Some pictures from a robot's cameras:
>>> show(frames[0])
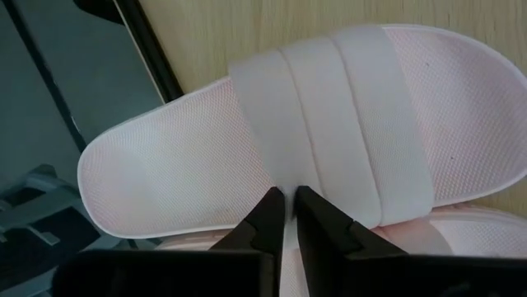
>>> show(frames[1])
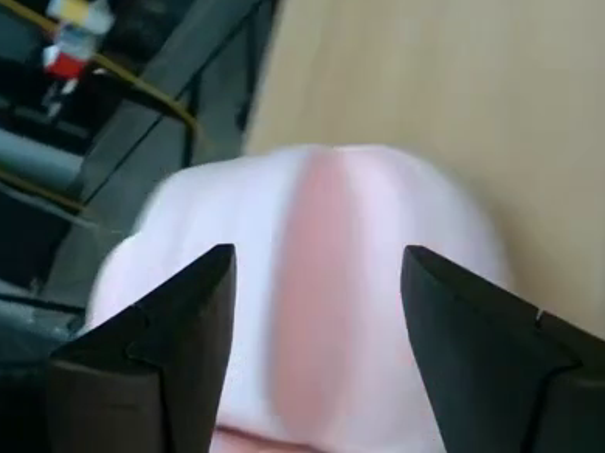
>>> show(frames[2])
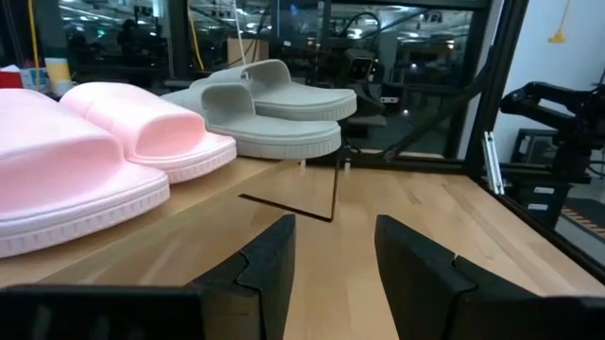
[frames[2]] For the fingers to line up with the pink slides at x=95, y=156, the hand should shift thirteen centimetres left.
